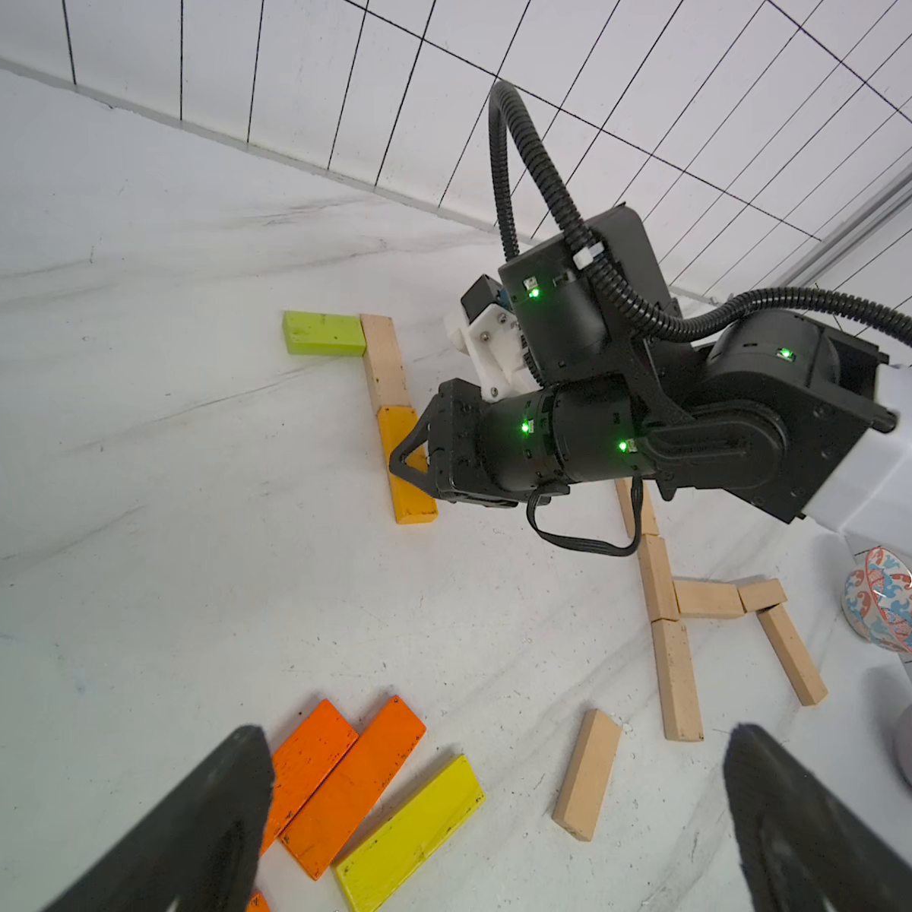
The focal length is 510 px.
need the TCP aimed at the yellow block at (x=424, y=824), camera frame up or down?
Shift down.
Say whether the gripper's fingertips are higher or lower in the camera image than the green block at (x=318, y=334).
In the camera image, the gripper's fingertips appear lower than the green block at (x=318, y=334).
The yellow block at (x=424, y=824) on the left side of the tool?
Yes
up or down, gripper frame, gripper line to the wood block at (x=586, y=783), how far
25.9 centimeters down in the tool frame.
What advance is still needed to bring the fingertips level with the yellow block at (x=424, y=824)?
Around 11.3 centimeters forward.
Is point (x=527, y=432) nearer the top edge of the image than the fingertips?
Yes.
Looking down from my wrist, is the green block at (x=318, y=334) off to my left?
Yes
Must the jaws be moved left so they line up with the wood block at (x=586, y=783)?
No
